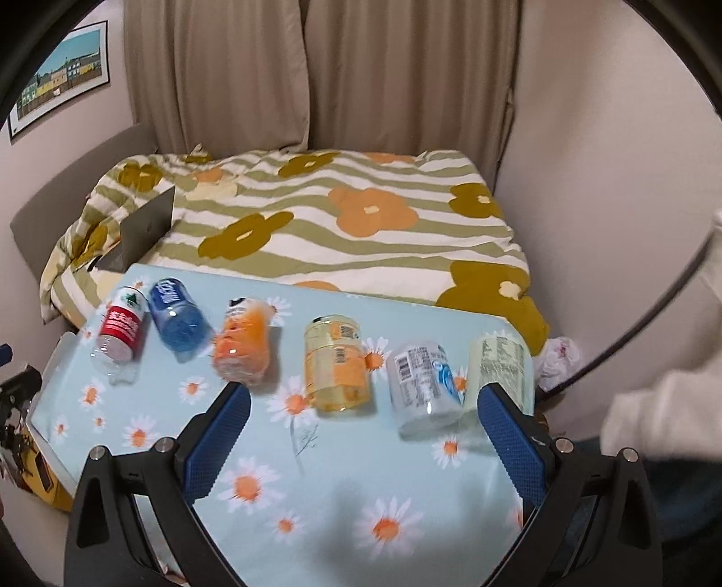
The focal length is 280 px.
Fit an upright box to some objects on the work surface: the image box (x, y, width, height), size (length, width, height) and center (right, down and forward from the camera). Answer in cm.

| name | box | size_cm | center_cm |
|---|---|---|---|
| clear plastic bottle | [386, 340, 77, 96] | [7.5, 5.6, 6.0] | [5.4, 9.3, 24.5] |
| orange bottle | [213, 298, 61, 87] | [8.4, 5.6, 5.9] | [-12.0, 5.6, 27.7] |

